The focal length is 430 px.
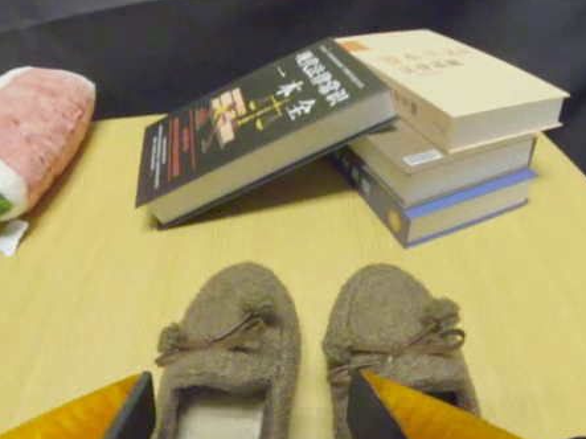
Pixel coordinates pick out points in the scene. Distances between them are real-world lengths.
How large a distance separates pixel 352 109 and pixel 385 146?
4.8 cm

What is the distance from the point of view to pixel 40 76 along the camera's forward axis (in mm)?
478

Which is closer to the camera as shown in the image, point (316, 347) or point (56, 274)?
point (316, 347)

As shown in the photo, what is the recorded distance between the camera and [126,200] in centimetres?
45.4

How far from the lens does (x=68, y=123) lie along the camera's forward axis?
473 millimetres

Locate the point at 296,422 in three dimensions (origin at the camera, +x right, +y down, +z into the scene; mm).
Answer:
(4, 141, 231)

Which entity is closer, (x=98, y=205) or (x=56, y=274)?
(x=56, y=274)

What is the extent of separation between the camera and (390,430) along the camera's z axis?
4.27 inches

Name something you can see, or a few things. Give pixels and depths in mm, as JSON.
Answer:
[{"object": "dark book", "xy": [261, 127], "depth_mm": 386}, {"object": "toy", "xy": [16, 138], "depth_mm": 392}]

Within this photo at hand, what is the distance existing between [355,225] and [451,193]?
9.7 centimetres

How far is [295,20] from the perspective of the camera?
647mm

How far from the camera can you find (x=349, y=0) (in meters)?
0.630

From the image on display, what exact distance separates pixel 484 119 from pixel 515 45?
1.763 ft

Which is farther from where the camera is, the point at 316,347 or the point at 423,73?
the point at 423,73

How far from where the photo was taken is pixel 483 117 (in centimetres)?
32.4

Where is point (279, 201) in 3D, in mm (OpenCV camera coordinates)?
(-14, -21, 444)

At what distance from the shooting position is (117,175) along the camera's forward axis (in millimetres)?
502

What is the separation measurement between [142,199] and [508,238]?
35.0 centimetres
